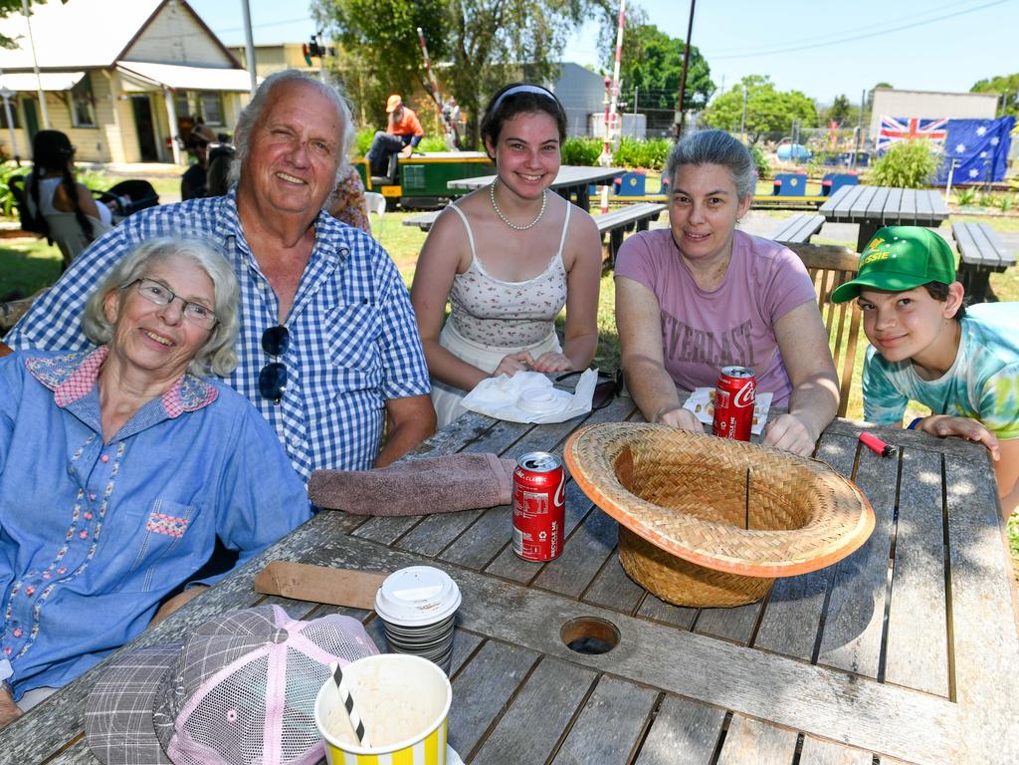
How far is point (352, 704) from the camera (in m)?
0.788
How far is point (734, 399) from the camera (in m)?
1.870
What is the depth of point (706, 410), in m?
2.266
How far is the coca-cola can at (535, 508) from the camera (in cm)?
144.5
